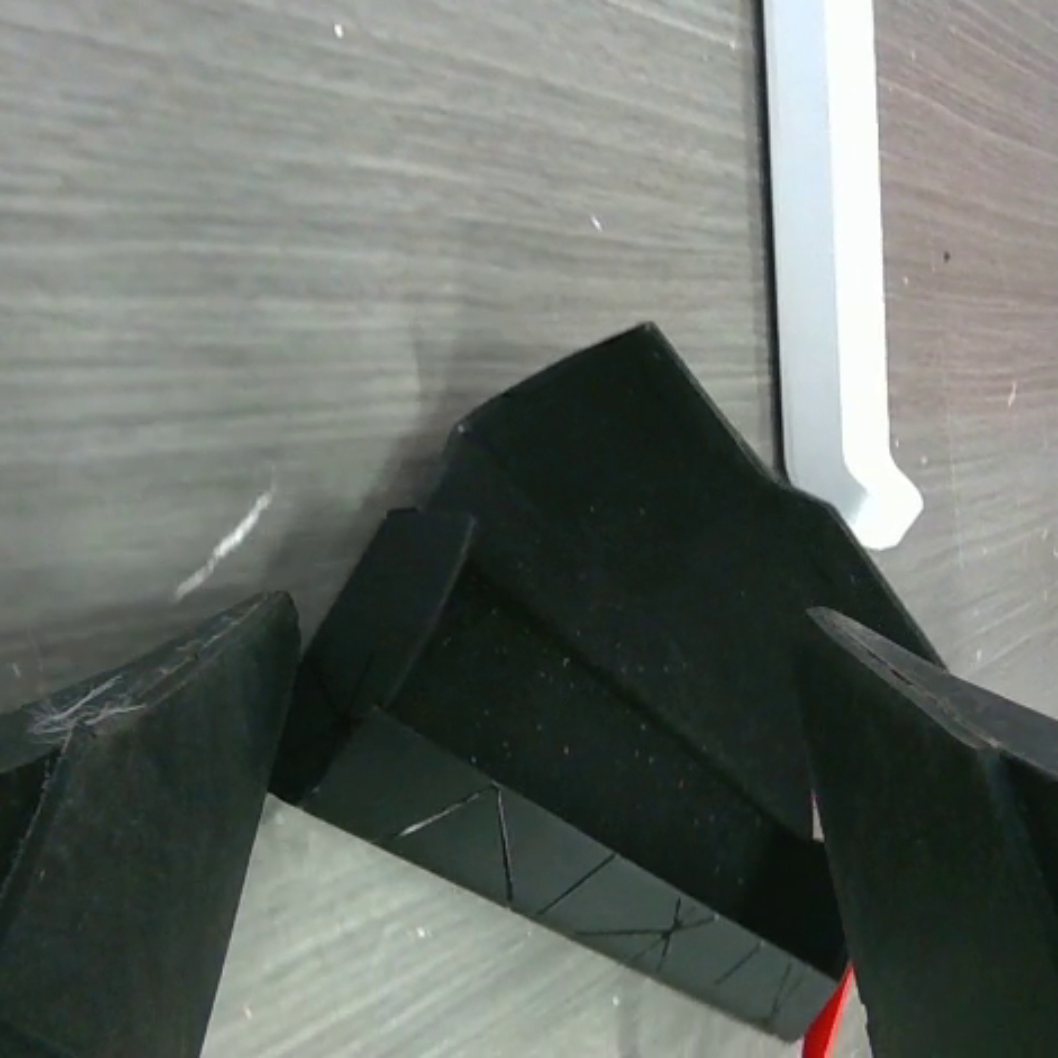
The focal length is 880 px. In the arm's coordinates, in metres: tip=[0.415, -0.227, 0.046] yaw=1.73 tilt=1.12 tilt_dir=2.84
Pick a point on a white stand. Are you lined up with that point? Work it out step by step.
White stand: at (816, 19)
Where the gripper would land if lowered vertically: (431, 615)
Error right in the picture: about 0.101 m
Error up in the picture: about 0.156 m
Picture right, in the arm's axes = (cos(yaw), sin(yaw)) = (cos(1.73), sin(1.73)) = (-0.159, 0.987)
Picture up, in the arm's axes = (-sin(yaw), cos(yaw)) = (-0.987, -0.159)
Move = error right * picture right + error up * picture up = 0.101 * (-0.159, 0.987) + 0.156 * (-0.987, -0.159) = (-0.170, 0.075) m
New position = tip + move = (0.415, -0.227) + (-0.170, 0.075) = (0.245, -0.152) m
Distance to move = sqrt((-0.170)^2 + 0.075^2) = 0.186 m
Lined up (within 0.02 m)? 0.186 >= 0.02, so no
